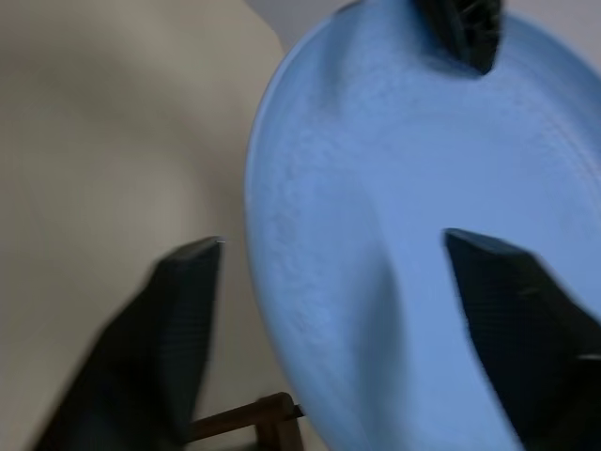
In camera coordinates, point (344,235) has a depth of 11.7 cm.
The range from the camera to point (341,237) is 11.7 cm.
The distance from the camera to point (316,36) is 12.4 cm.
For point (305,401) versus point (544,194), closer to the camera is point (305,401).
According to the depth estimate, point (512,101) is 16.8 cm from the camera.
